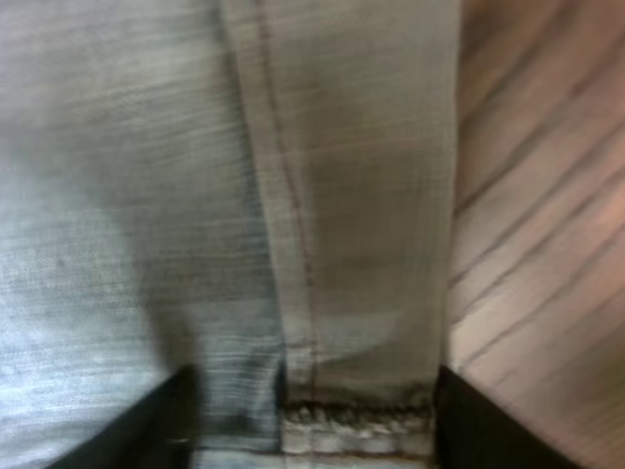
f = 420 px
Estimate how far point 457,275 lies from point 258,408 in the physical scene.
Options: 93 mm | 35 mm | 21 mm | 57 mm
57 mm
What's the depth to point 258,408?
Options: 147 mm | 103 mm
103 mm
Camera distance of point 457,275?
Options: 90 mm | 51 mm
90 mm
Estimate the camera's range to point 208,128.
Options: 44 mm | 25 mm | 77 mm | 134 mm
77 mm
